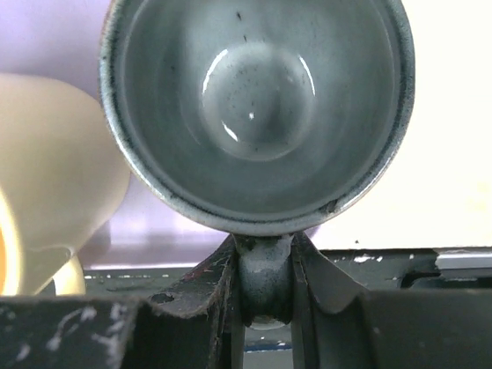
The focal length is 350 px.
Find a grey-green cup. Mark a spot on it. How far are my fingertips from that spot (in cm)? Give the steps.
Where the fingertips would meet: pixel (271, 238), depth ≈ 14.9 cm
Grey-green cup: pixel (257, 93), depth ≈ 12.9 cm
Ahead = object depth − fingertip depth = 12.9 − 14.9 = -2.0 cm
Right of the fingertips ≈ -0.5 cm
Down from the fingertips ≈ -5.7 cm
Straight-line distance = √(ahead² + right² + down²) = √((-2.0)² + (-0.5)² + (-5.7)²) = 6.1 cm
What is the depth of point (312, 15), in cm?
11.3
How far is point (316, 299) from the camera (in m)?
0.078
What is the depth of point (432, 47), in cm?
17.8
